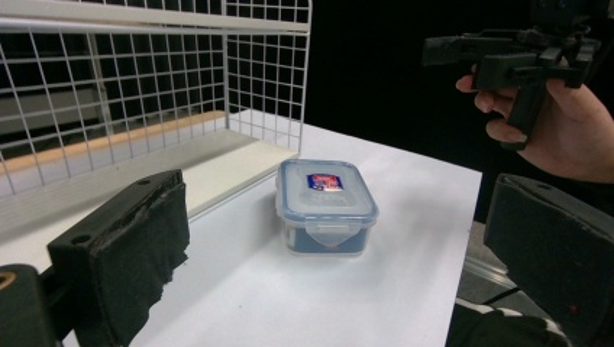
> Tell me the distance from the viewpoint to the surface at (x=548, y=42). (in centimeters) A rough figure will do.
26 cm
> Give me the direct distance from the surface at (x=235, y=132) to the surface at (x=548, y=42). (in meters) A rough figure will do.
0.44 m
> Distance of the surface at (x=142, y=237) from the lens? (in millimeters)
70 mm
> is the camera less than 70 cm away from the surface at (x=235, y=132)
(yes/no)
Yes
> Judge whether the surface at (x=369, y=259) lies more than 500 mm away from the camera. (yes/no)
No
